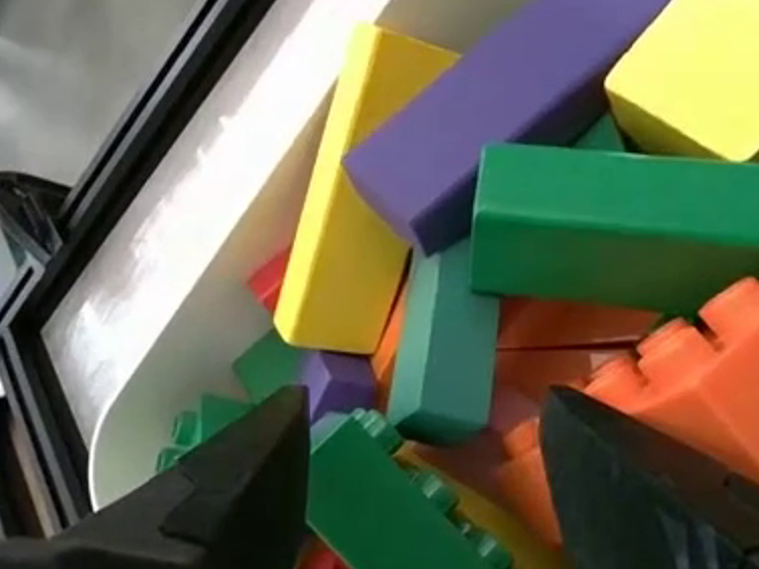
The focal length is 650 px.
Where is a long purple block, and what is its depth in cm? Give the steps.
Location: (518, 93)
Edge pixels: (485, 36), (573, 138)
Apparent size = √((573 - 485)² + (138 - 36)²) = 135 px
Real size ≈ 2.8 cm
Distance = focal length · real size / apparent size = 650 · 2.8 / 135 = 13.5 cm
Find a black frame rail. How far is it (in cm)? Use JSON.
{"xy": [17, 449], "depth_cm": 35.1}
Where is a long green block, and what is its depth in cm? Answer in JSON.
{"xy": [433, 565], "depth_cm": 12.2}
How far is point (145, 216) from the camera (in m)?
0.325
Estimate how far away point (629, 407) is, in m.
0.100
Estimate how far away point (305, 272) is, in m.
0.160
